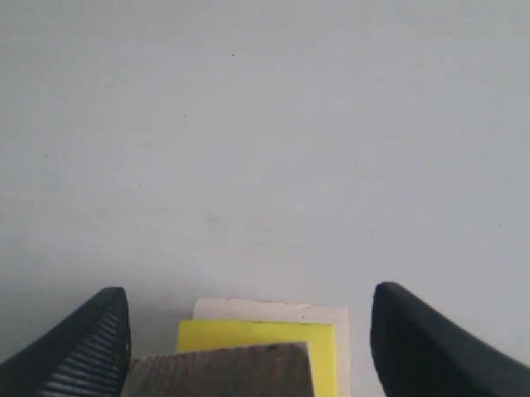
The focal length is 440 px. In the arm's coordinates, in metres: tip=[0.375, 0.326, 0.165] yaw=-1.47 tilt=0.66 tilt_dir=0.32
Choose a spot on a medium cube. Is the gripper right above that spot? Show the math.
Medium cube: at (220, 385)
Where the gripper would land: (266, 320)
Offset right in the picture ≈ -0.007 m
Offset up in the picture ≈ -0.016 m
Picture right, in the arm's axes = (cos(yaw), sin(yaw)) = (cos(-1.47), sin(-1.47)) = (0.101, -0.995)
Picture up, in the arm's axes = (-sin(yaw), cos(yaw)) = (0.995, 0.101)
Move = offset right × picture right + offset up × picture up = -0.007 × (0.101, -0.995) + (-0.016) × (0.995, 0.101) = (-0.017, 0.005) m
Target = tip + move = (0.375, 0.326) + (-0.017, 0.005) = (0.358, 0.331) m
Length of the move = √((-0.017)² + 0.005²) = 0.018 m
Lined up (within 0.02 m)? 0.018 < 0.02, so yes
